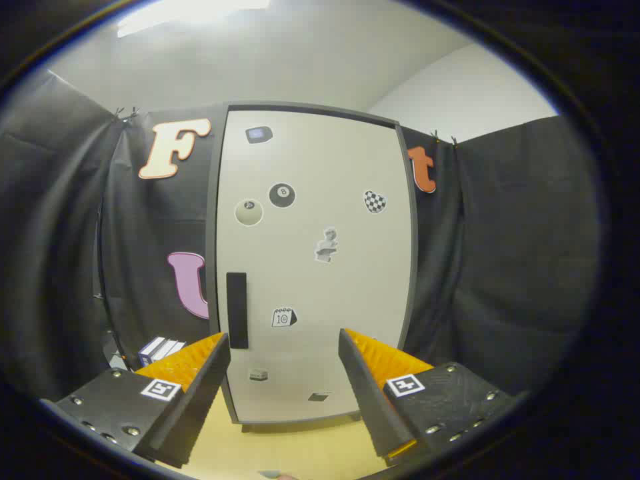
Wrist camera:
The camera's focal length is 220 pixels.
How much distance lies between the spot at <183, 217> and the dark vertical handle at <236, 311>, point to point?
54.5 centimetres
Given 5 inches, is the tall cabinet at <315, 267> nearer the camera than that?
no
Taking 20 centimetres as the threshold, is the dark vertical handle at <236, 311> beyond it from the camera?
yes
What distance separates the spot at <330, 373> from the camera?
35.2 centimetres
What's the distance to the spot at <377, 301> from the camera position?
37.1 centimetres
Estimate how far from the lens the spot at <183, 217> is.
66.3 centimetres
